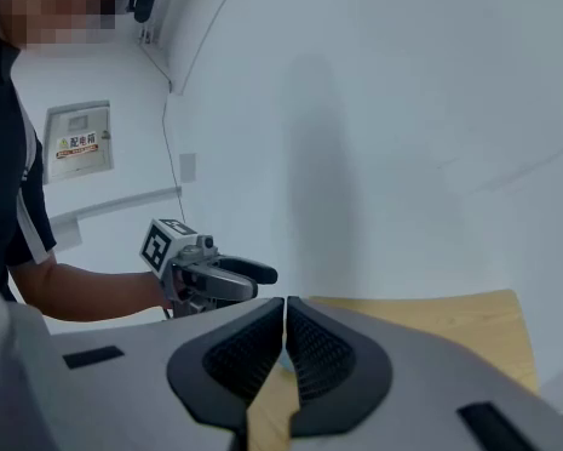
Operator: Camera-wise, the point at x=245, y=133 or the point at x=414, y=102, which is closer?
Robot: The point at x=414, y=102, by the look of it.
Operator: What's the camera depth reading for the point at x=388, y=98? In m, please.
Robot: The point at x=388, y=98 sits about 0.306 m away.
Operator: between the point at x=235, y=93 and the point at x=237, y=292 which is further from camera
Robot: It would be the point at x=235, y=93.
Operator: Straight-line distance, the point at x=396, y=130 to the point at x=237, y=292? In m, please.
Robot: My estimate is 0.426 m.
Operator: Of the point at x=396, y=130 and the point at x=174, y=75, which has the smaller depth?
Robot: The point at x=396, y=130 is in front.
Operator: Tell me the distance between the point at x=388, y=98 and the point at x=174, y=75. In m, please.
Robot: 1.514 m
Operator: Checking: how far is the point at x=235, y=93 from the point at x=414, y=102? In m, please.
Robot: My estimate is 0.663 m.
